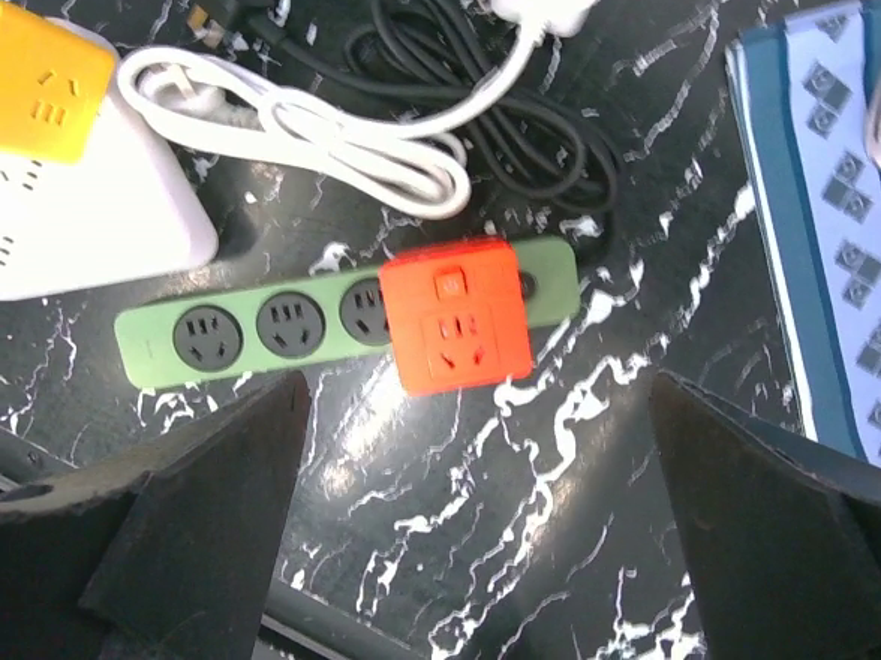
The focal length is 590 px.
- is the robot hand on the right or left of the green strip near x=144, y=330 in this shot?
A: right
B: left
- A
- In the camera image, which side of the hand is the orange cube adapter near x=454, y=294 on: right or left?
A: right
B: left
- B
